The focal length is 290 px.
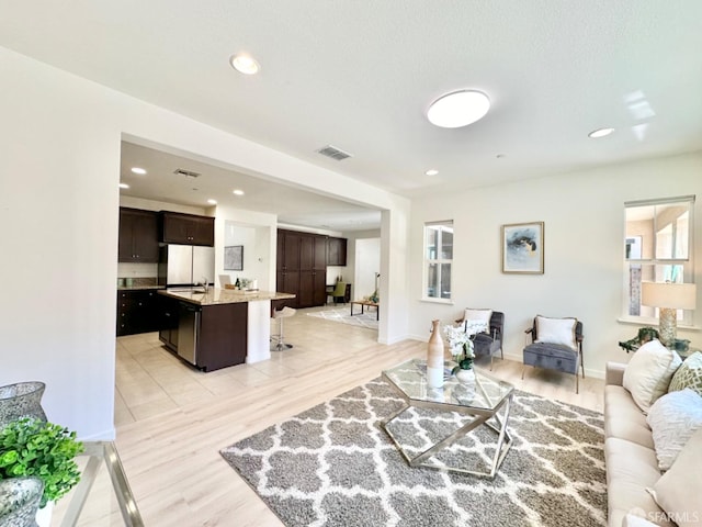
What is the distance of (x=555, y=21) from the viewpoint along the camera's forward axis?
1.53 m

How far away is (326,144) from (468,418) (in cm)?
309

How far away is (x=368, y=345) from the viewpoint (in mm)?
5000

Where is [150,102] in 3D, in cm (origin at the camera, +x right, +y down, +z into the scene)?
(-167, -134, 238)

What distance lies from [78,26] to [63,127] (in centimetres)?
73

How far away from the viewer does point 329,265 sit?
10.1 metres

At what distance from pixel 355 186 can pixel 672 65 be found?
3250 millimetres

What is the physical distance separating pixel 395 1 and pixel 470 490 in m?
2.79

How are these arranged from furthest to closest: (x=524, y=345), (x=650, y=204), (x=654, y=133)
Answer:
(x=524, y=345) → (x=650, y=204) → (x=654, y=133)

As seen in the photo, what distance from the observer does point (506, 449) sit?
6.96ft

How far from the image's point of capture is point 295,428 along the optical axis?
2404 mm

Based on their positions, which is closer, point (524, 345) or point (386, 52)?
point (386, 52)

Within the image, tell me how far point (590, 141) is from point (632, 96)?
2.73ft

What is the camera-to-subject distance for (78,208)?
2084mm

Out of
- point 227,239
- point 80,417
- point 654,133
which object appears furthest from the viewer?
point 227,239

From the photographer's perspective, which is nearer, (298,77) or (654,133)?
(298,77)

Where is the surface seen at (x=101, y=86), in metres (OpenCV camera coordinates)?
(-1.89, -1.34, 2.16)

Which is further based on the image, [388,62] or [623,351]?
[623,351]

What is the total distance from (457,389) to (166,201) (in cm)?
634

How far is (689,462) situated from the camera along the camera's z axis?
1.08 metres

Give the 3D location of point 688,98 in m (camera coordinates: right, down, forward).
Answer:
(2.55, -1.25, 2.16)

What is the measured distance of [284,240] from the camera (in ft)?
28.3

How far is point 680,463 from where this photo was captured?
112 centimetres
